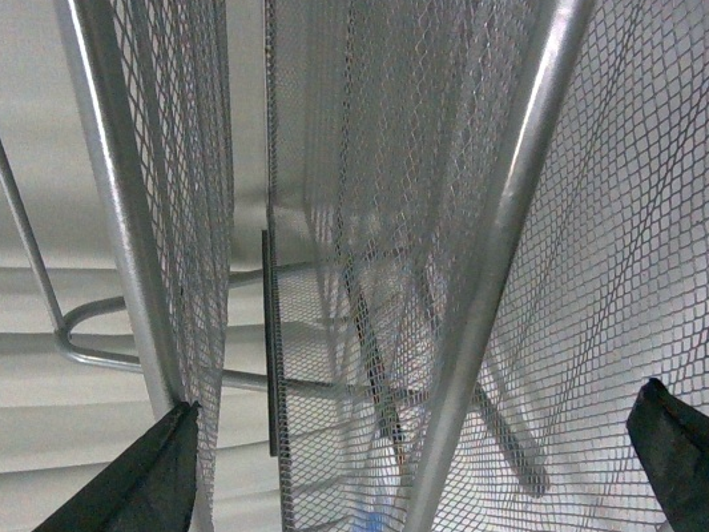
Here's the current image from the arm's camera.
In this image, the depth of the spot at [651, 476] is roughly 9cm.
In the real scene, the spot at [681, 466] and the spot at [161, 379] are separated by 9cm, point to point.
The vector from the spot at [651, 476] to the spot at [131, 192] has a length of 10cm.
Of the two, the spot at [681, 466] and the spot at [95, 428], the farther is the spot at [95, 428].
